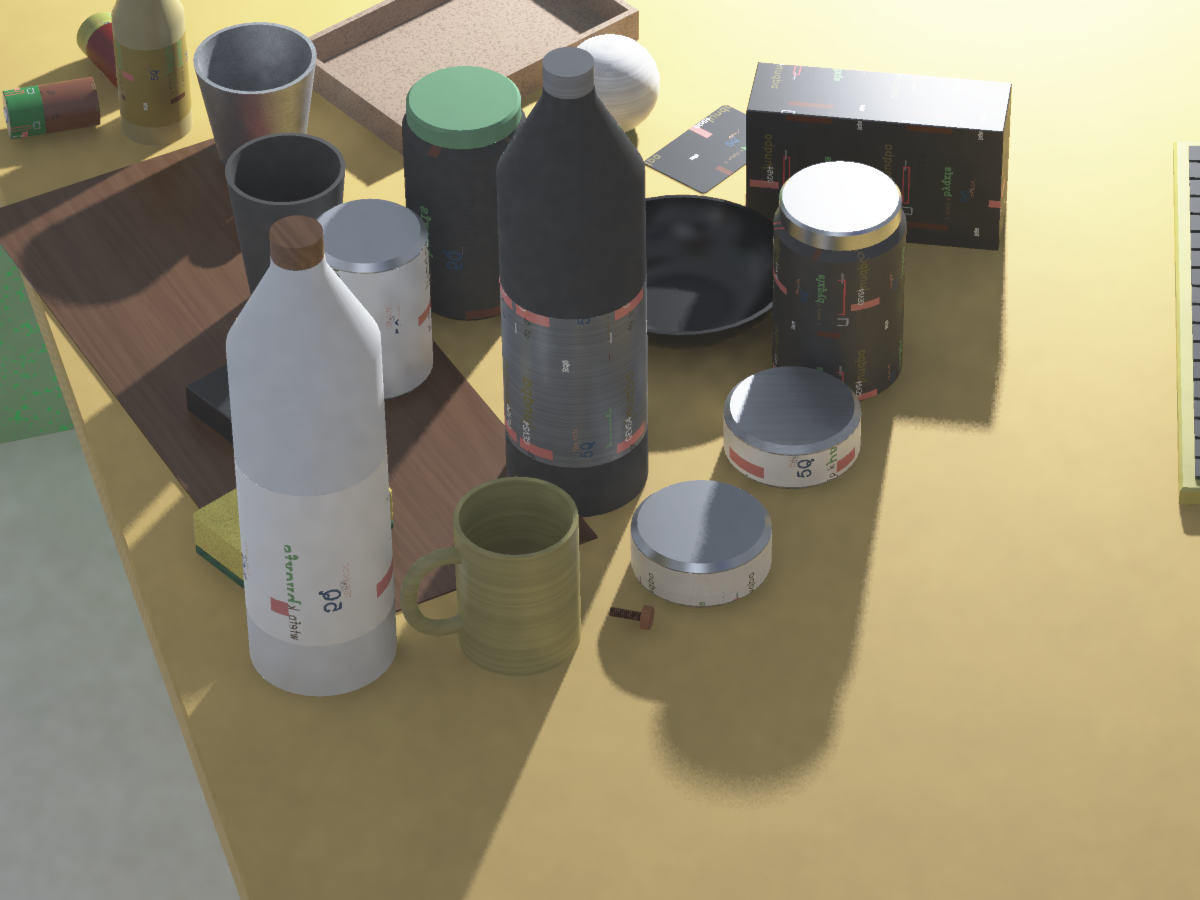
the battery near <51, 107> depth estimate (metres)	3.44
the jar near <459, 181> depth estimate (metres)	3.22
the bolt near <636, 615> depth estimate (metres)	3.07
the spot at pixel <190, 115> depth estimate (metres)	3.46
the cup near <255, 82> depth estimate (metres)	3.44
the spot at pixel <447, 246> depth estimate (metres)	3.26
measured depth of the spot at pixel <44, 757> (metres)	3.90
